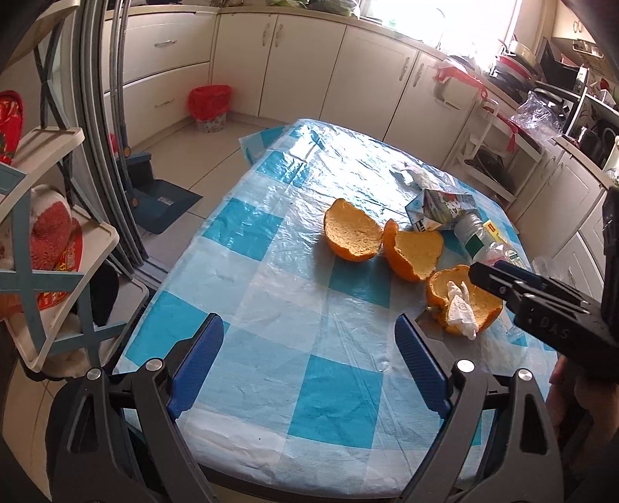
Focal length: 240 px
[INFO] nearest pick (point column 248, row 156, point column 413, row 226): point column 413, row 226
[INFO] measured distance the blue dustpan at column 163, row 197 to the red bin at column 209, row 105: 64.2 cm
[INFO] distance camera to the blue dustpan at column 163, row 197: 74.0 cm
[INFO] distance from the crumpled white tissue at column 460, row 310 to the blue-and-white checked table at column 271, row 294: 15.3 cm
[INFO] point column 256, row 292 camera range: 16.5 cm
